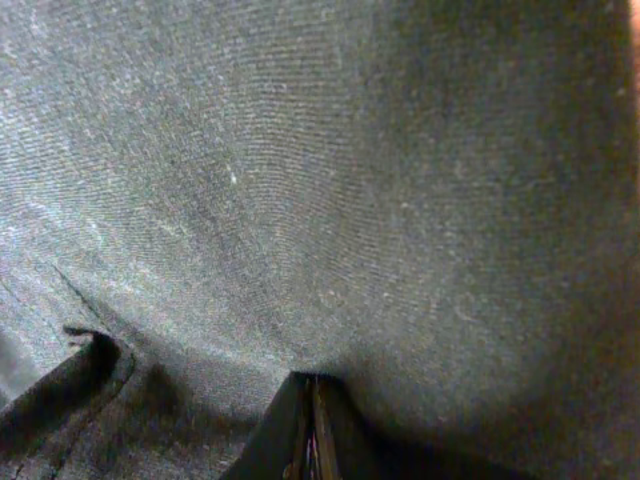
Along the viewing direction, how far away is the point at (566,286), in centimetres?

6.5 cm

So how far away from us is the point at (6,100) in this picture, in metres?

0.081 m

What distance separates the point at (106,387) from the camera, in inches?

4.6 in

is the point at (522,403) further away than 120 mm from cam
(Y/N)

N

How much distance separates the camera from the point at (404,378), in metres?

0.080 m

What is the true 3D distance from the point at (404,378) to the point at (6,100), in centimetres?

9.2 cm

